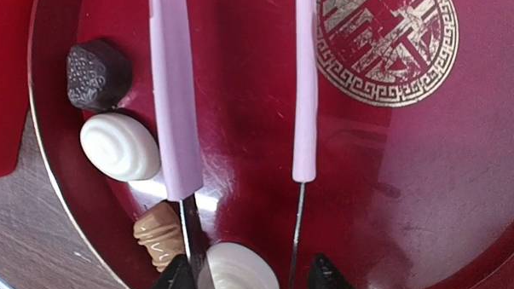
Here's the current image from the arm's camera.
Input: Camera's-eye view: which sideways move, right or left, would carry the gripper clear of the cream-white swirl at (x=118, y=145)? Answer in JSON.
Output: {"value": "right"}
Input: Starting at the middle of the photo, does the path to the dark red plate at (x=410, y=204) head away from or towards the right border? Answer in JSON.
Output: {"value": "towards"}
Input: If the cream-white swirl were slid straight up to the top edge of the photo, would it still be in the left half? Answer in JSON.
Output: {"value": "yes"}
